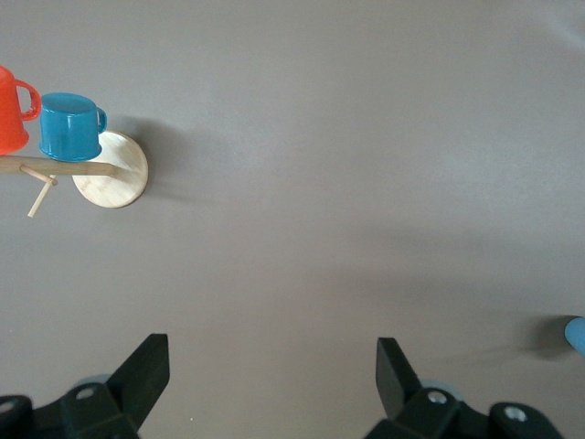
How far left or right should I steer the arm to line up with the red mug, in centimetres? Roughly is fine. -> left by 27 centimeters
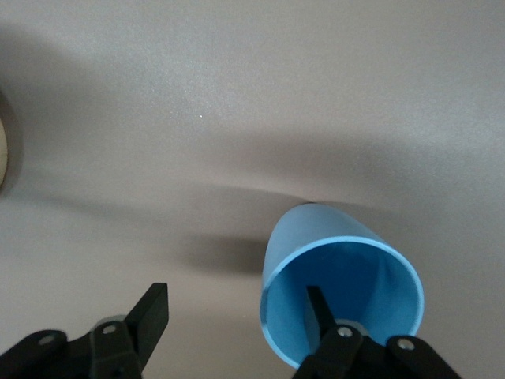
How far left or right should I steer the arm to line up with the blue cup, in centimetres? Roughly is fine. -> right by 8 centimeters
